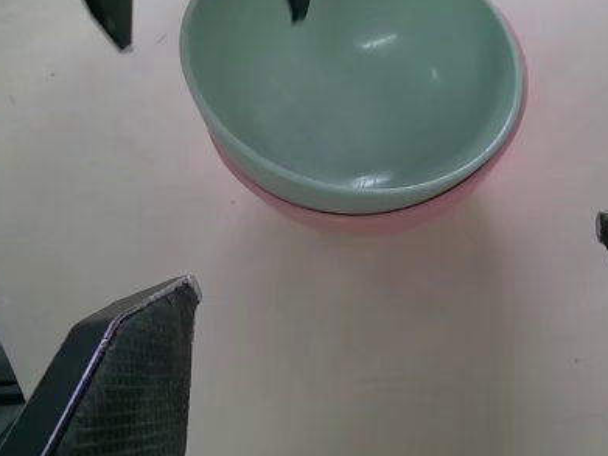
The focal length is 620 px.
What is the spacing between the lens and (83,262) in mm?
282

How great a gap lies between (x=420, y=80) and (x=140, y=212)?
0.141m

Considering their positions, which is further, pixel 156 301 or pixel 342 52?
pixel 342 52

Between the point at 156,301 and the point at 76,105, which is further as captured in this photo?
the point at 76,105

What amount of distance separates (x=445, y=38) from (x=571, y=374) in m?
0.151

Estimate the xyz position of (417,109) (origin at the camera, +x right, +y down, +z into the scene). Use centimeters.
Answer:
(5.1, -5.3, 27.1)

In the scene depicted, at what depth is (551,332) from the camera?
0.241 metres

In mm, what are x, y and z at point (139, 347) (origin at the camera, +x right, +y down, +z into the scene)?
(-21, 16, 82)

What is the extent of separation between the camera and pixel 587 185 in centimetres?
27.4

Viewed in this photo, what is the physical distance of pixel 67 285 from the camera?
27.7cm

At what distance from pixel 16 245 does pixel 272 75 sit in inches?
5.58

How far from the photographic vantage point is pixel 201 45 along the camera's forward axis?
239mm

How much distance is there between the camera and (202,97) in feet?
0.731

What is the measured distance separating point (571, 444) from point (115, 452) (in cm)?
20.1

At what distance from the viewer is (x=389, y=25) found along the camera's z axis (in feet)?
0.911

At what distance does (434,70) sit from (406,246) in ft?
0.260

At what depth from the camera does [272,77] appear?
0.270 meters

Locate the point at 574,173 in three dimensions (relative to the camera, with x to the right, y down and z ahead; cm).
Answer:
(12.6, -2.5, 27.7)

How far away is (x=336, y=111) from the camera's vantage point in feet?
0.908

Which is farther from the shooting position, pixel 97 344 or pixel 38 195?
pixel 38 195

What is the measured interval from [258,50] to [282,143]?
4.1cm
